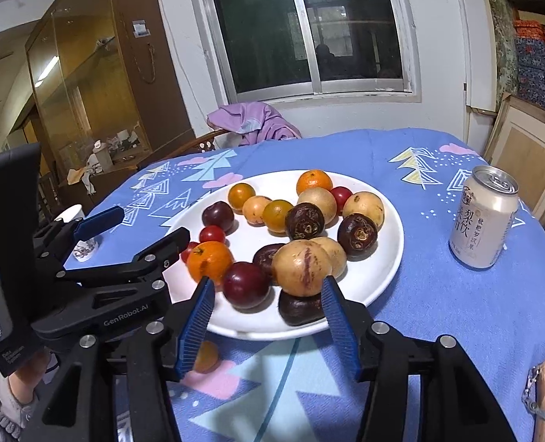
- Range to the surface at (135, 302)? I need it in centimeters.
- 10 cm.
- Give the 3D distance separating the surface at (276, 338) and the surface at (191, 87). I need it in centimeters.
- 153 cm.
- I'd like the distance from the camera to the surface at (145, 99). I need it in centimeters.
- 102 cm.
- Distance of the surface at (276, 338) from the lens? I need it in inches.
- 6 in.
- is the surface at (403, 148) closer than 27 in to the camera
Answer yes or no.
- Yes.
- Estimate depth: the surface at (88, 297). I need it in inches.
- 4 in.
